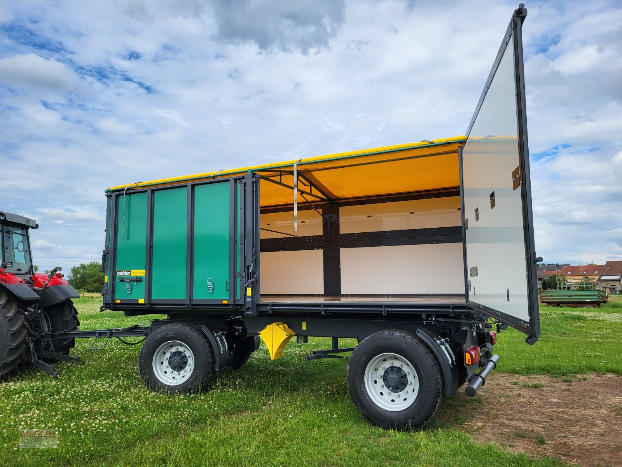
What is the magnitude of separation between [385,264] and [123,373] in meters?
4.77

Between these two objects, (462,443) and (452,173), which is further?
(452,173)

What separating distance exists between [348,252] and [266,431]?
4.42 meters

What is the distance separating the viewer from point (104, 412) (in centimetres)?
493

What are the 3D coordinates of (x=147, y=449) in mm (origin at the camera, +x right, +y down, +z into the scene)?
(-1483, 1959, 4004)

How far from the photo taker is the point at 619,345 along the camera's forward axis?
1036cm

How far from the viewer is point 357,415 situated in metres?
5.11

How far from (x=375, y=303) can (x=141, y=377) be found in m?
3.49

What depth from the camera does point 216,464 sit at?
3.73m

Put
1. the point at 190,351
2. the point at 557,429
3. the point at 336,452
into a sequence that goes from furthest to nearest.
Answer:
the point at 190,351, the point at 557,429, the point at 336,452

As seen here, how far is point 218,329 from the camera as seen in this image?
625cm

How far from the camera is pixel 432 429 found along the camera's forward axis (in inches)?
187

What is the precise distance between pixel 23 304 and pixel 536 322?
23.6 feet

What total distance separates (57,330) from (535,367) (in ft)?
28.1

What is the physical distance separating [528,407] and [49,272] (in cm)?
805

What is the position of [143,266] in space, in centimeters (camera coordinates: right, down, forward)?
(-249, 49, 655)

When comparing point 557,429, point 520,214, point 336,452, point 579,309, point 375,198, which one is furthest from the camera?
point 579,309

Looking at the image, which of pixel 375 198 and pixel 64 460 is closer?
pixel 64 460

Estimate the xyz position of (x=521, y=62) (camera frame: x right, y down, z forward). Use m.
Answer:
(1.65, -1.34, 3.44)

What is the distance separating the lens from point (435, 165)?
627 cm

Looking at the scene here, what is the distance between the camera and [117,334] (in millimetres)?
6695

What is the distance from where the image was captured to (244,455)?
3.89 metres

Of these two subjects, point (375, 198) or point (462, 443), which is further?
point (375, 198)
